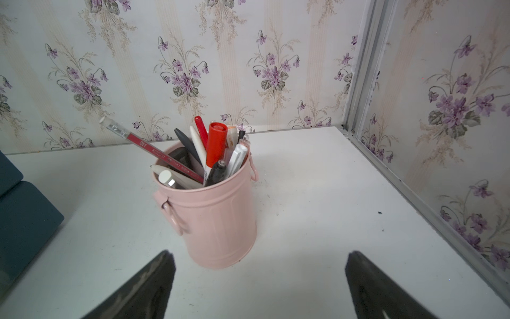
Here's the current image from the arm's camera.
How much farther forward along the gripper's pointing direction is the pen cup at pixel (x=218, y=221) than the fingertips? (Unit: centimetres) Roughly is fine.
Approx. 6 centimetres.

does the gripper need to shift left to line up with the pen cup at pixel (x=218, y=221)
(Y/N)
Y.

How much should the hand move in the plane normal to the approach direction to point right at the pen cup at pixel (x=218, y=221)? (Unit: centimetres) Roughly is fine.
4 centimetres left and 3 centimetres down.

